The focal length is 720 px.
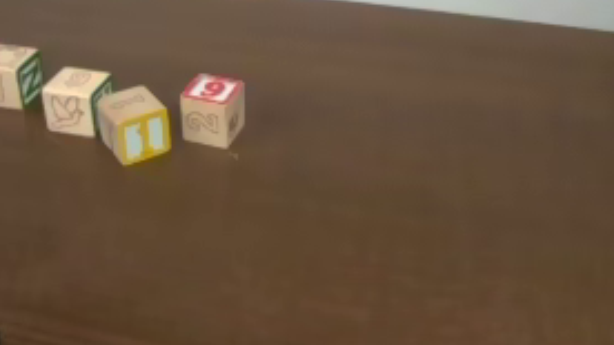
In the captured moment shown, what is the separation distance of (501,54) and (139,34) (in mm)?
281

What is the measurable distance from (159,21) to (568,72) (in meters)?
0.32

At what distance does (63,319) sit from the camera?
32.6 centimetres

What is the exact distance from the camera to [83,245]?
364mm

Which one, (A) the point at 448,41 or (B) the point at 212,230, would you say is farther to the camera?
(A) the point at 448,41

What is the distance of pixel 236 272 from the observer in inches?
13.91

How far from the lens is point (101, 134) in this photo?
1.437 ft

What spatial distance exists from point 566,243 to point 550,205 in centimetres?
3.1

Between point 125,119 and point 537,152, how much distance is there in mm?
247

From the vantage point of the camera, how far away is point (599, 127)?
0.47 metres

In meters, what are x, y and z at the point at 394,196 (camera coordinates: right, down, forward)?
(0.049, 0.013, 0.403)

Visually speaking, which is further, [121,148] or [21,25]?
[21,25]

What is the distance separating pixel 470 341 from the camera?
324mm

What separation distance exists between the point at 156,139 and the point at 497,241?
197mm

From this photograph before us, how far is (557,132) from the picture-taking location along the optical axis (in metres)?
0.46

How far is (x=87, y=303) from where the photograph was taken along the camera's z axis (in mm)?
333

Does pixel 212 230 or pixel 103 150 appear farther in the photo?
pixel 103 150

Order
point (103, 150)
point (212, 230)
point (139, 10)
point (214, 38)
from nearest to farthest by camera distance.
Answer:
point (212, 230) < point (103, 150) < point (214, 38) < point (139, 10)

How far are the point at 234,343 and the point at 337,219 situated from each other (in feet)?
0.31

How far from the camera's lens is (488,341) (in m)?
0.32

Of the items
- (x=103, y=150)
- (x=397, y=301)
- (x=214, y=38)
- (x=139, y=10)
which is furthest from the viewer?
(x=139, y=10)

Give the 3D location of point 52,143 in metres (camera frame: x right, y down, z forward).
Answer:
(-0.149, -0.018, 0.433)

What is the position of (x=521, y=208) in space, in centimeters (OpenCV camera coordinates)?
(11.9, 1.9, 40.0)
